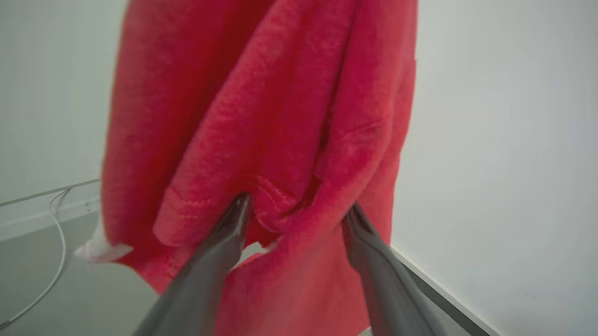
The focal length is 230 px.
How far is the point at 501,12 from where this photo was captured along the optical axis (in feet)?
1.102

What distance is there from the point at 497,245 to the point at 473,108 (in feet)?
0.824

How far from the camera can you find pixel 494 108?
37.1cm

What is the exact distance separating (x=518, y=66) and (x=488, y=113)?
77 mm

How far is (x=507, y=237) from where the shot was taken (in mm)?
392

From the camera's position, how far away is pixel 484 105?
38.0cm

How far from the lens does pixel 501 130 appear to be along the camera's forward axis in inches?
14.61

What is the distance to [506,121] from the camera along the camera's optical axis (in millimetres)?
363

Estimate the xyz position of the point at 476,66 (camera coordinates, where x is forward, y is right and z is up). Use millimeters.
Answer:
(376, 301, 202)

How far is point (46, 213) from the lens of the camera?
1.447 ft

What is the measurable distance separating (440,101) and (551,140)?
17.6 centimetres

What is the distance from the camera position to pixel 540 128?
1.100 ft

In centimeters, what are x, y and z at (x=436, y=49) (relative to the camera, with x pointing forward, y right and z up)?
(40.6, 25.0, 24.8)

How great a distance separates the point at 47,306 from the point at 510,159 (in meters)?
0.762

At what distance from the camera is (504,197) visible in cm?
38.5

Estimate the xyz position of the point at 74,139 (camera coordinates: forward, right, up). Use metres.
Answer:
(0.447, -0.456, 0.093)

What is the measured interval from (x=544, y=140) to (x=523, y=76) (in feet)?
0.344
